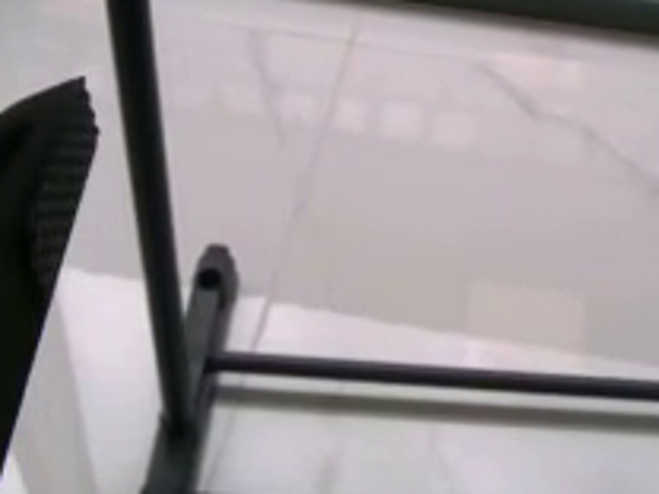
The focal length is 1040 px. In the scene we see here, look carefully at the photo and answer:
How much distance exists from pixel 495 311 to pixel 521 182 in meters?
0.189

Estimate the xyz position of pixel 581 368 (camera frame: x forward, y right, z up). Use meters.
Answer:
(0.962, 0.235, -0.113)

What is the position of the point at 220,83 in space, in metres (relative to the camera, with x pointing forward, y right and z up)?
(1.228, -0.129, 0.195)

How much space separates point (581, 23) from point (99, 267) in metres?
0.709

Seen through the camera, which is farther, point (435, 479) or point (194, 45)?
point (194, 45)

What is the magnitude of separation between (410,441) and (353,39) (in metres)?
0.584

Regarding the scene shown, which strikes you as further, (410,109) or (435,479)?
(410,109)

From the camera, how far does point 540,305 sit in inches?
39.90

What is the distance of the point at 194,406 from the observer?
81.8cm

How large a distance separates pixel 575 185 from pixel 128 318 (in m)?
0.497

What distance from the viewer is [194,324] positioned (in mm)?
934

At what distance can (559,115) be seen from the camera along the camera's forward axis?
3.960ft

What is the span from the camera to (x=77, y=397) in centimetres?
92.6

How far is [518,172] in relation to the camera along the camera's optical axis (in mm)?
1141

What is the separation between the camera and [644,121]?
47.58 inches

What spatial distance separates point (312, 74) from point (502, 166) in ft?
0.872

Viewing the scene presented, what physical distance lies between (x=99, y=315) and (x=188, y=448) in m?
0.206

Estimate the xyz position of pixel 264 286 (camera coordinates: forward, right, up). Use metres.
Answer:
(1.020, -0.062, -0.037)

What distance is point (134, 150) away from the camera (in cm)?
58.2

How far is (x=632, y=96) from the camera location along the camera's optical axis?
4.069 feet
